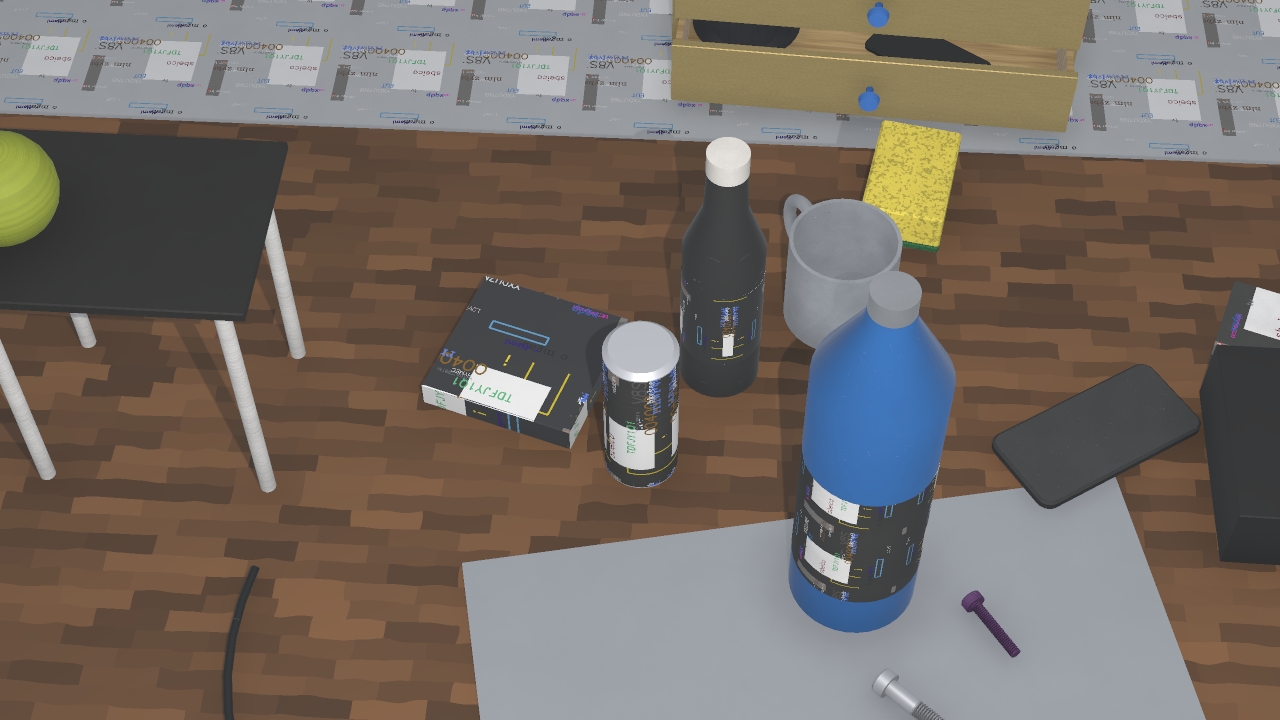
**Which has the larger distance to the camera, the mug located at (835, 253) or the bottle located at (869, 460)?**
the mug

**Which has the larger distance to the camera, the spot at pixel (1170, 581) or the spot at pixel (915, 121)?**
the spot at pixel (915, 121)

**Out of the phone located at (1095, 435) and the spot at pixel (998, 21), which one is the farther away?**
the spot at pixel (998, 21)

**what's the real distance the spot at pixel (552, 301) to the spot at pixel (1170, 581)**
0.50 m

**The spot at pixel (552, 301) closer than 1 m to the lens?**
no

**Determine whether the can located at (641, 403) is positioned at a distance of less than 0.7 m from the camera.**
no

**Can you tell how far the spot at pixel (648, 401) is from the camera?**
1.32 m

**Is it more than 2 m from the camera to the spot at pixel (866, 491)?**
no

